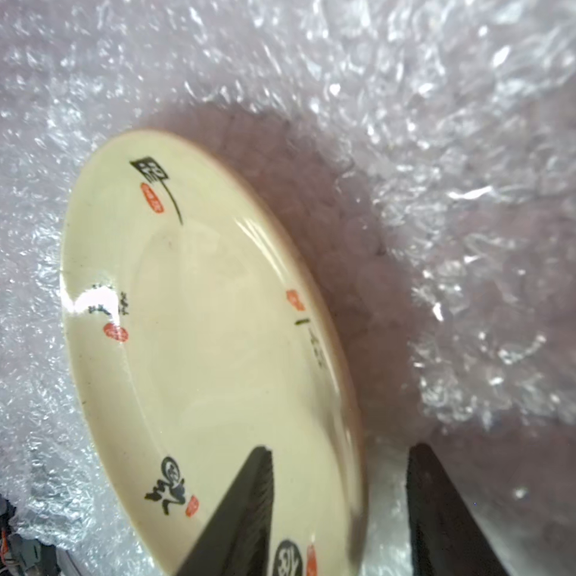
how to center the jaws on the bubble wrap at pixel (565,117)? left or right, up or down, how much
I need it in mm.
right: 39 millimetres, up: 75 millimetres
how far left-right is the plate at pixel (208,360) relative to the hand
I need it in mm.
left: 47 millimetres
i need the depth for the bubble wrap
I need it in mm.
71 millimetres
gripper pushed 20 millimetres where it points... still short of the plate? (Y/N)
Y
